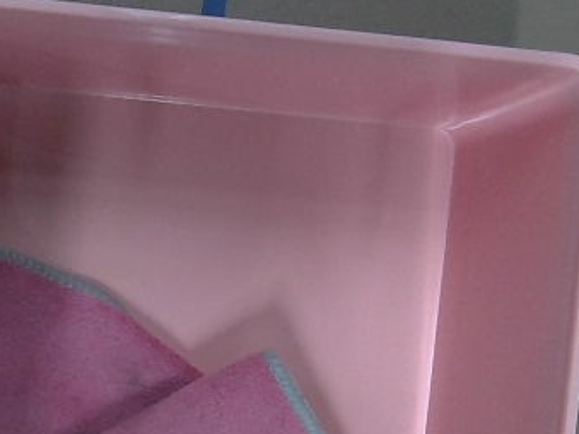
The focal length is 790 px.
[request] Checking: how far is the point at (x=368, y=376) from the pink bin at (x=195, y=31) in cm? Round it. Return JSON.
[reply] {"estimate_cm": 18}
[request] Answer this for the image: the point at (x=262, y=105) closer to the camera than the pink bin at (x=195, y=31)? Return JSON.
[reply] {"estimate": false}
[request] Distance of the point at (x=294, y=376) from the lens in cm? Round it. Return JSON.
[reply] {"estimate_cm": 34}
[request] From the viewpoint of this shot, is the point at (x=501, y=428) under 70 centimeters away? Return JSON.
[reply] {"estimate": true}
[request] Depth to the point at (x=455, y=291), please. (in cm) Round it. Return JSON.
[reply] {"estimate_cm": 34}
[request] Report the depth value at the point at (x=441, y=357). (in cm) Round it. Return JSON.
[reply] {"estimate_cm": 35}
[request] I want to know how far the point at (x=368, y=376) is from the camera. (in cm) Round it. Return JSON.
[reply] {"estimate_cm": 35}
